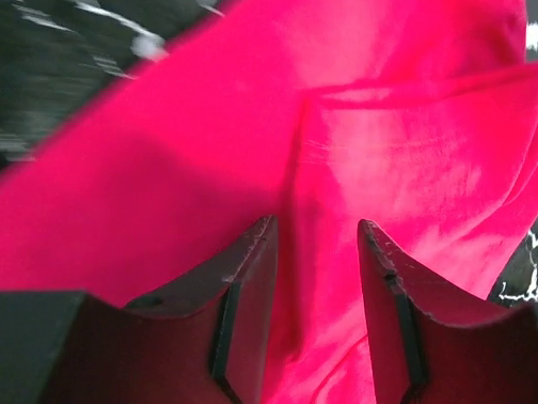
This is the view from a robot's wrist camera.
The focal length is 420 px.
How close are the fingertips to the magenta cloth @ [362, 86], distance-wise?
2.4 inches

